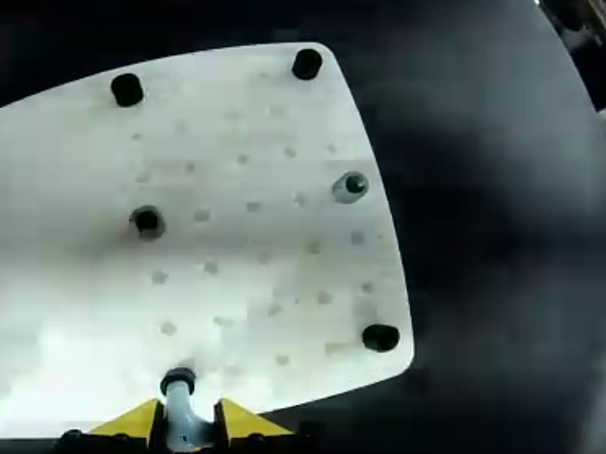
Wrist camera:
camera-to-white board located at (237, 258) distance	0.129 m
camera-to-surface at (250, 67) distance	0.148 m
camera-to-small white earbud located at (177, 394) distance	0.095 m
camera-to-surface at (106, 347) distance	0.109 m
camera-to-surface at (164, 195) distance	0.126 m
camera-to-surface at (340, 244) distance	0.141 m
